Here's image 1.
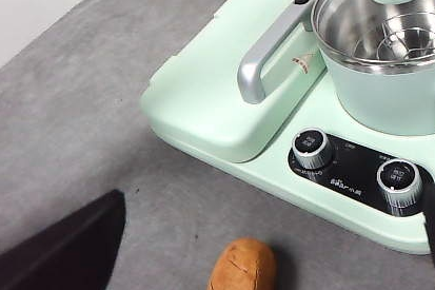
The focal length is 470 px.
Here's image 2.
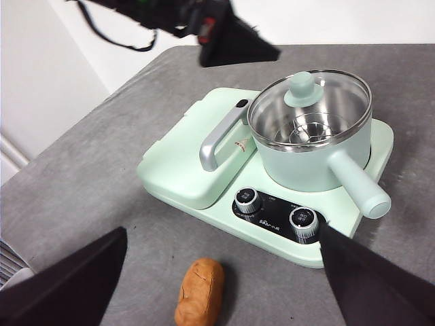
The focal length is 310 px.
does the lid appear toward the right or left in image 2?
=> right
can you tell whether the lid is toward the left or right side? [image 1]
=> right
